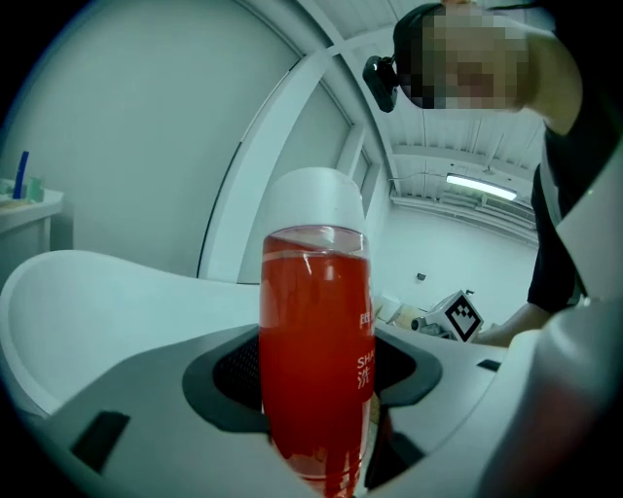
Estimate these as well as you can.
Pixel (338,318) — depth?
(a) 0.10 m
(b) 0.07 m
(b)
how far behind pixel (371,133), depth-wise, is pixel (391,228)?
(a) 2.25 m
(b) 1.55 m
(b)
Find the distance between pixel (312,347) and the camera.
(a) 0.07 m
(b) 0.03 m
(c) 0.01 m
(a)
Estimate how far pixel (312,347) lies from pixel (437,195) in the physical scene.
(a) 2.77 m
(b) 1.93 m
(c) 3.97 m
(c)
